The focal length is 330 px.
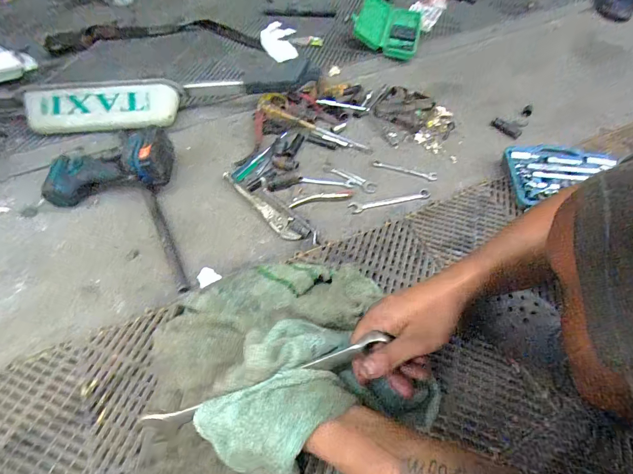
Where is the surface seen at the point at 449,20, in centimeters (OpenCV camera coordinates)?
(42.4, -68.8, 104.6)

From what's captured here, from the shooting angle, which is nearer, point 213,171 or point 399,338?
point 399,338

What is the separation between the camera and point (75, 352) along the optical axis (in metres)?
0.503

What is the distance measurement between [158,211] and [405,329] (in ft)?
1.830

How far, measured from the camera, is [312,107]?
84.8cm

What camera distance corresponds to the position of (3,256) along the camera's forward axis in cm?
60.5

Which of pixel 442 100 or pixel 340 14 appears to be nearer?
pixel 442 100

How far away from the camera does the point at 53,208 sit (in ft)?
2.177

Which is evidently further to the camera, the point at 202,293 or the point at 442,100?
the point at 442,100

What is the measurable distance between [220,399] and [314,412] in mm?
95

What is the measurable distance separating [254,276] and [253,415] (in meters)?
0.251

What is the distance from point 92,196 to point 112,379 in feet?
1.244

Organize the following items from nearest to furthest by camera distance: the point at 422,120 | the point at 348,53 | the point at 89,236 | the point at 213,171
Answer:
the point at 89,236 → the point at 213,171 → the point at 422,120 → the point at 348,53

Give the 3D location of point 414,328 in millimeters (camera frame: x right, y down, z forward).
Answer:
(91, 85, 305)

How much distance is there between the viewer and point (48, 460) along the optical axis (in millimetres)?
428

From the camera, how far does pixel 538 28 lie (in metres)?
1.057

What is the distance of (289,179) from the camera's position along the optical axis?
71.8 cm

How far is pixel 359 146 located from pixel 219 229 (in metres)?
0.386

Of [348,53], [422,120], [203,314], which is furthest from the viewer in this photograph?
[348,53]

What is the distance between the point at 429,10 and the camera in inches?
41.04

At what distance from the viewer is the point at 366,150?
2.594 feet

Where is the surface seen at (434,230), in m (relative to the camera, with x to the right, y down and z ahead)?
(0.235, -0.013, 0.654)

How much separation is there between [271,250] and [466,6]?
104.1 cm
